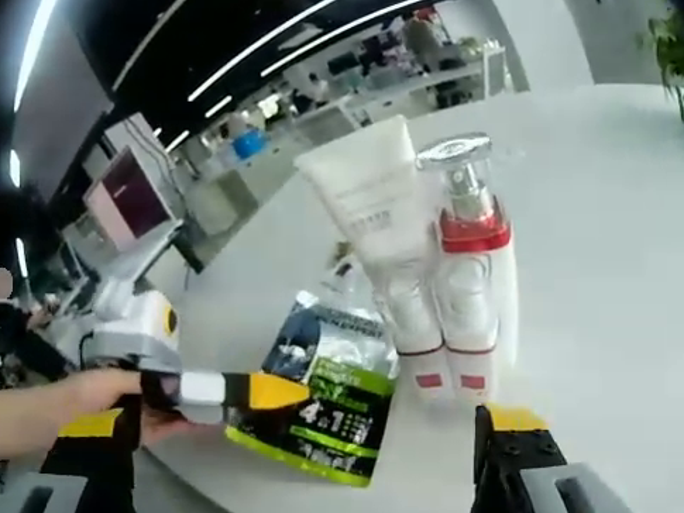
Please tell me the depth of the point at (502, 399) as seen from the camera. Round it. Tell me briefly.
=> 17 cm or so.
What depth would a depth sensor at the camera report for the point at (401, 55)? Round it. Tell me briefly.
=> About 354 cm from the camera.
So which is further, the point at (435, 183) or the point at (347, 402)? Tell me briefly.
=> The point at (347, 402) is more distant.
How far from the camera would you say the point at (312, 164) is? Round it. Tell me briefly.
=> I'd say 15 cm.
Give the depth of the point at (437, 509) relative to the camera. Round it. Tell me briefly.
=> It's 13 cm away.
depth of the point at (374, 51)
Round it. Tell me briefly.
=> Roughly 368 cm from the viewpoint.
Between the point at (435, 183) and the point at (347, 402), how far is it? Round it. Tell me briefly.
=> I'd say 18 cm.
